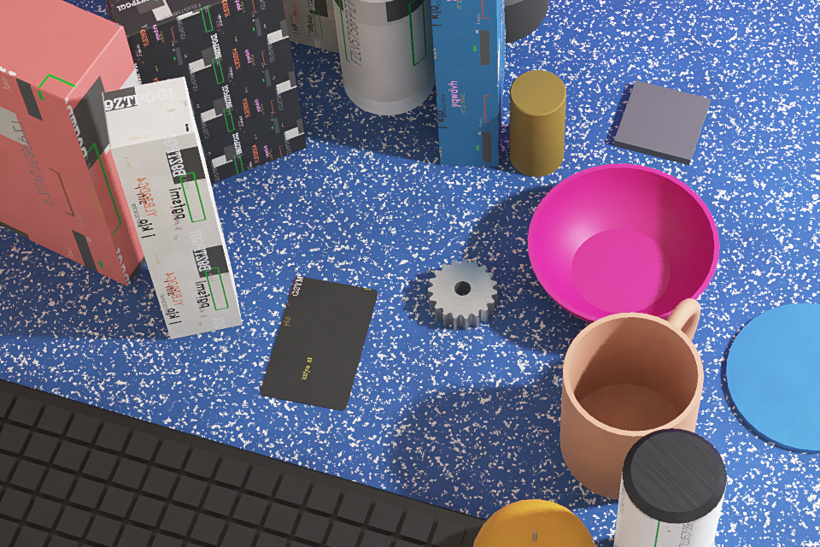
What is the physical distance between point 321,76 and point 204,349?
8.58 inches

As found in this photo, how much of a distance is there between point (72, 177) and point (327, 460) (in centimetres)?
22.4

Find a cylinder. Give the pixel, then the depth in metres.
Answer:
(537,122), 1.173 metres

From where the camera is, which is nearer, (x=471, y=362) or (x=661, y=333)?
(x=661, y=333)

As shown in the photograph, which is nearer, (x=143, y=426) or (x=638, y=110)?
(x=143, y=426)

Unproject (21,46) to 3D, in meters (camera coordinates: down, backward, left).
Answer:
(-0.125, -1.048, 0.214)

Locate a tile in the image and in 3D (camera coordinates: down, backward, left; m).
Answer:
(662, 122), at (-0.098, -1.235, -0.164)

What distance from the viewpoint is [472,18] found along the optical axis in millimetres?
1101

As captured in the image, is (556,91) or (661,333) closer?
(661,333)

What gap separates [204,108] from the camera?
116.6 centimetres

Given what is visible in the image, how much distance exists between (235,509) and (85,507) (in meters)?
0.087

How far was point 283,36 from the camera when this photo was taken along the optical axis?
1.142 m

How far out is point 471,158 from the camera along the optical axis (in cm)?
122.4

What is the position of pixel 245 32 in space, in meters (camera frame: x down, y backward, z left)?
(-0.142, -1.125, 0.097)

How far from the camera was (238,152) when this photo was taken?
1.218 metres

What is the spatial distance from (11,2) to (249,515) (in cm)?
32.0

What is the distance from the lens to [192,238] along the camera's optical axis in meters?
1.086

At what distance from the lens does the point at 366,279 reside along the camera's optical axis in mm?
1191

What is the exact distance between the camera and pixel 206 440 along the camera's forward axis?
1.123m
